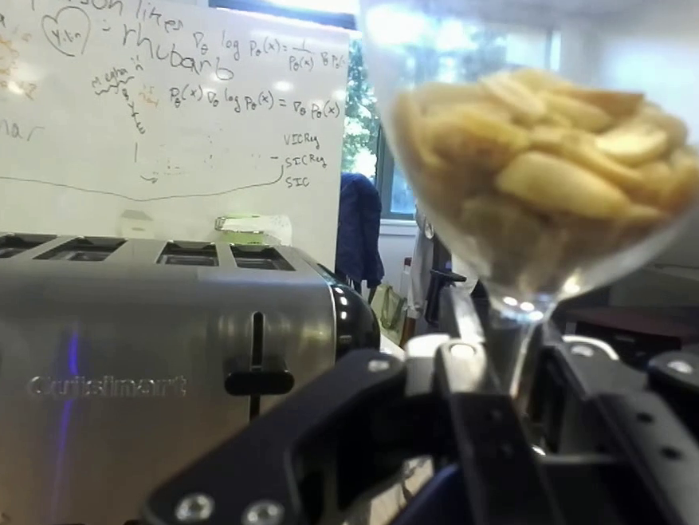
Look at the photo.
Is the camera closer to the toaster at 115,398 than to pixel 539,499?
Nope
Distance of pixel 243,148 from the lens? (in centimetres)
Roughly 107.5 centimetres
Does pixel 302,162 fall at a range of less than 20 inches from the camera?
Nope
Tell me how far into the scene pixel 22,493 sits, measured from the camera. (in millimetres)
Roughly 291 millimetres
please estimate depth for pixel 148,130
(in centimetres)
Roughly 104.6 centimetres
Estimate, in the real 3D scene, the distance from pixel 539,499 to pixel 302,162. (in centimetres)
Roughly 105.4 centimetres
